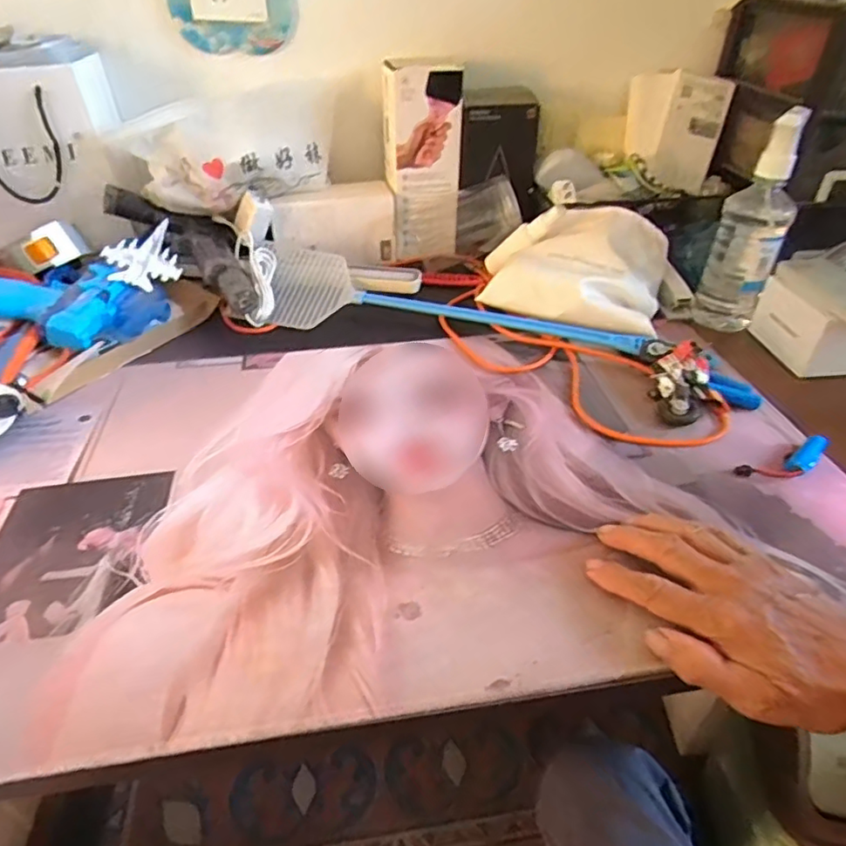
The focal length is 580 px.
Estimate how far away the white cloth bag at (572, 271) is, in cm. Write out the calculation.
Edges: (484, 263), (668, 263)
Physical size ≈ 21.7 cm
Size in the image = 668 - 484 = 184 px
Depth = focal length · physical size / size in the image = 580 · 21.7 / 184 = 68.4 cm
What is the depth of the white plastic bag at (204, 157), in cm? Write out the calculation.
Edges: (104, 141), (331, 98)
Physical size ≈ 27.9 cm
Size in the image = √((331 - 104)² + (141 - 98)²) = 231 px
Depth = focal length · physical size / size in the image = 580 · 27.9 / 231 = 70.1 cm
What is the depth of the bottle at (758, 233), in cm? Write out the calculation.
Edges: (803, 106), (706, 327)
Physical size ≈ 26.3 cm
Size in the image = √((803 - 706)² + (327 - 106)²) = 241 px
Depth = focal length · physical size / size in the image = 580 · 26.3 / 241 = 63.3 cm
